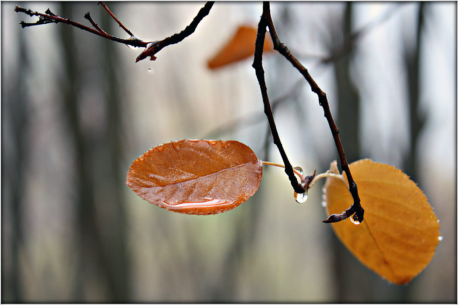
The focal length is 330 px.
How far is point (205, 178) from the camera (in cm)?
11.5
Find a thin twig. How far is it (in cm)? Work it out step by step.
Pixel: (267, 103)
Edge pixels: (263, 11), (295, 191)
Size in the image = √((295 - 263)² + (191 - 11)²) = 183 px
True size ≈ 5.7 cm
Depth = focal length · true size / size in the image = 330 · 5.7 / 183 = 10.3 cm
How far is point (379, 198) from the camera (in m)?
0.151
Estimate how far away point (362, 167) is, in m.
0.151
